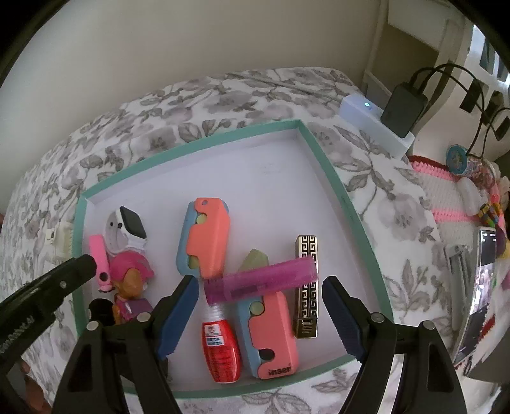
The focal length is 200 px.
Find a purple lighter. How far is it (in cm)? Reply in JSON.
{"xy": [261, 280], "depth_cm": 13.2}
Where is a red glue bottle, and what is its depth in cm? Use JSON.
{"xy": [222, 350], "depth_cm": 12.3}
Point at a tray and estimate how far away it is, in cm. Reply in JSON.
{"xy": [198, 146], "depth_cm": 19.4}
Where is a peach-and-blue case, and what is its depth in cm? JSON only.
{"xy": [271, 334], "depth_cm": 12.7}
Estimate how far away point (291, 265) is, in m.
0.13
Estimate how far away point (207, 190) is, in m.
0.20
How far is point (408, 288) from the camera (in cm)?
15.0
